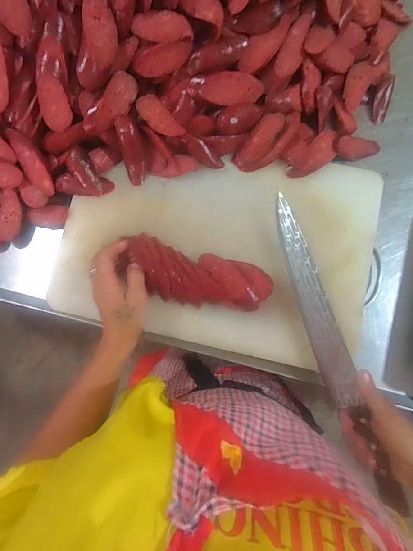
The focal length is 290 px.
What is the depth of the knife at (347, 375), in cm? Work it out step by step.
Edge pixels: (275, 200), (398, 512)
True span across the line of sight ≈ 43.1 cm
Span in pixels = √((398 - 275)² + (512 - 200)²) = 335 px
Distance = focal length × true span / span in pixels = 290 × 43.1 / 335 = 37.3 cm
